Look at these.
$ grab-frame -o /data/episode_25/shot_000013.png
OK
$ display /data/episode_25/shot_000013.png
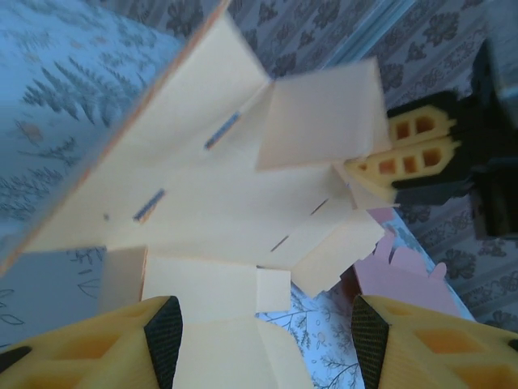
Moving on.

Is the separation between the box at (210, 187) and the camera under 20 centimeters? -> Yes
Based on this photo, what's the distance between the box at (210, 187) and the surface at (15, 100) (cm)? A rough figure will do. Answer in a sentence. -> That's roughly 20 centimeters.
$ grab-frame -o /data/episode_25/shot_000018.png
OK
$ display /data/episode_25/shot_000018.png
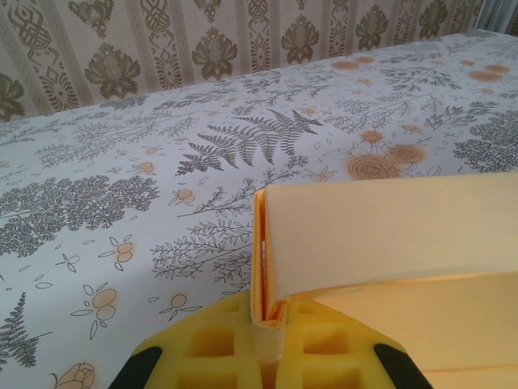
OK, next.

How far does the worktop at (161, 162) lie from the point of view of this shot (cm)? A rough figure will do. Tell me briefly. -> Roughly 28 centimeters.
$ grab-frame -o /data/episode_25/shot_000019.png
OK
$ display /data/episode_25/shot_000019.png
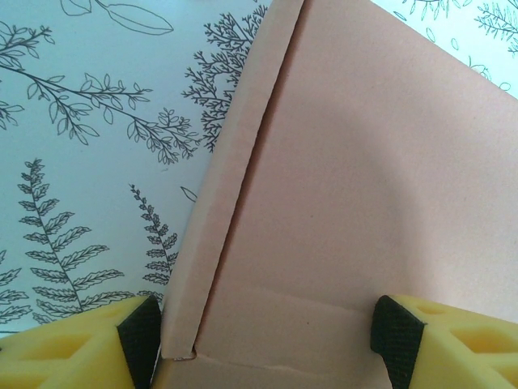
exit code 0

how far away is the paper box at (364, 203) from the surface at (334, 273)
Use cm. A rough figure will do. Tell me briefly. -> 2 centimeters
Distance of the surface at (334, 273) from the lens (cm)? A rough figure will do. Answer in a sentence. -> That's 9 centimeters.
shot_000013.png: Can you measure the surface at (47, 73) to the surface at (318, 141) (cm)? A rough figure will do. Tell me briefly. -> approx 29 centimeters
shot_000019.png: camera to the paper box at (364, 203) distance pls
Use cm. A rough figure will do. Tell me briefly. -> 10 centimeters from the camera.
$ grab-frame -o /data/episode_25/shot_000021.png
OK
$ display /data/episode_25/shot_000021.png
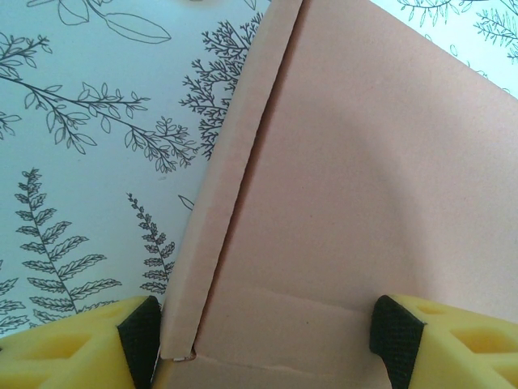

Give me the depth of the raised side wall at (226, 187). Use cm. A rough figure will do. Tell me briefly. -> 8 centimeters, roughly.
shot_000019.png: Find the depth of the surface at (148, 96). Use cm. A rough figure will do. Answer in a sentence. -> That's 11 centimeters.
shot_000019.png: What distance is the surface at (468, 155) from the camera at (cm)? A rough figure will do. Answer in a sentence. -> The depth is 11 centimeters.
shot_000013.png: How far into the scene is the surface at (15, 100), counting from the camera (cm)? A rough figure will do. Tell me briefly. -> Somewhere near 24 centimeters.
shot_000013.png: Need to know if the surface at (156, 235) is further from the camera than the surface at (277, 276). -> No
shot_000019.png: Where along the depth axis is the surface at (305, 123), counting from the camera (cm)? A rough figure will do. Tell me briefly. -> 9 centimeters or so.
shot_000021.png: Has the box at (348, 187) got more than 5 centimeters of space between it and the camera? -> Yes
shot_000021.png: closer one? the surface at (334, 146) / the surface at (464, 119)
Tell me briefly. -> Closer: the surface at (334, 146)
